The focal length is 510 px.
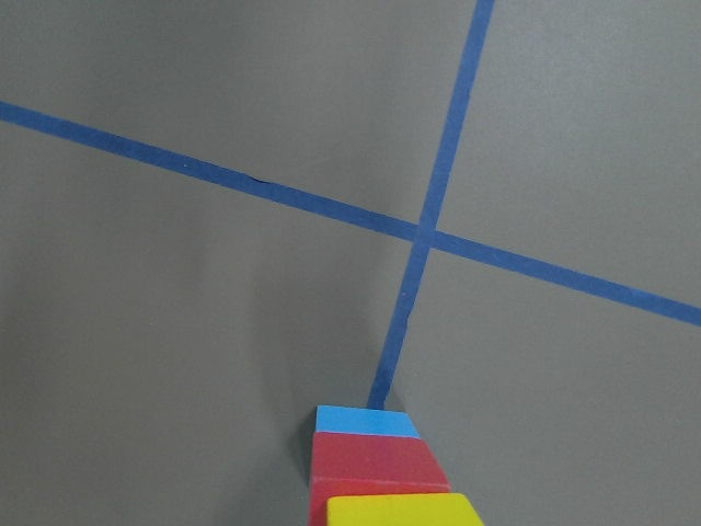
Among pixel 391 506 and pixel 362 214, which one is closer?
pixel 391 506

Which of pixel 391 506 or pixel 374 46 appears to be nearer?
pixel 391 506

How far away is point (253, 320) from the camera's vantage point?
0.275m

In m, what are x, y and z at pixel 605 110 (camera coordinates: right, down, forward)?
(0.142, -0.086, 0.283)

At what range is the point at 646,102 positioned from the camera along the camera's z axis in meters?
0.284

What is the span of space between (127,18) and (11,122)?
3.29 inches

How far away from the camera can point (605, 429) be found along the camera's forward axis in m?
0.282

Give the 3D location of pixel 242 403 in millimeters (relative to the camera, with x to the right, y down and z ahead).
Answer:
(-58, 75, 275)

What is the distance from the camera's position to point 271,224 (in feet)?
0.906

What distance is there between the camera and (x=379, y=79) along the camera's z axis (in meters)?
0.279

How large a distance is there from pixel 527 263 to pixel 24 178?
276mm

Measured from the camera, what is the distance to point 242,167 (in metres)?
0.276

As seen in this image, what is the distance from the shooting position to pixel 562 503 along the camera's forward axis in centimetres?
28.1

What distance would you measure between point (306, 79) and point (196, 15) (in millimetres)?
68

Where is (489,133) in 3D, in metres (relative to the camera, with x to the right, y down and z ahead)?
(0.076, -0.073, 0.281)

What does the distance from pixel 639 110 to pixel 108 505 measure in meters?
0.363

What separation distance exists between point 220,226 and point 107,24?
0.125 metres

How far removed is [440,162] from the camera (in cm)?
27.9

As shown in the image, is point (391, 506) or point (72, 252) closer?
point (391, 506)

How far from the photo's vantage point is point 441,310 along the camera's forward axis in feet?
0.916

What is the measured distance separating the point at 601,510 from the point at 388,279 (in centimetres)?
17.5
